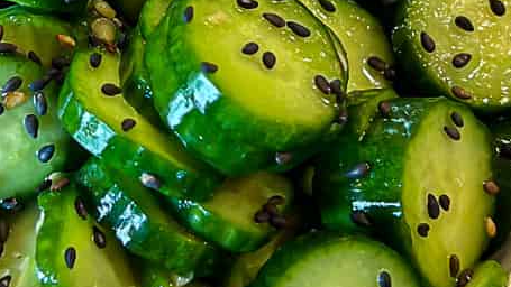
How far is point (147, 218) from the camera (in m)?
0.22
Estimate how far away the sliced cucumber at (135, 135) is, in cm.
22.0
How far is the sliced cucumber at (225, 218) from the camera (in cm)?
22.8
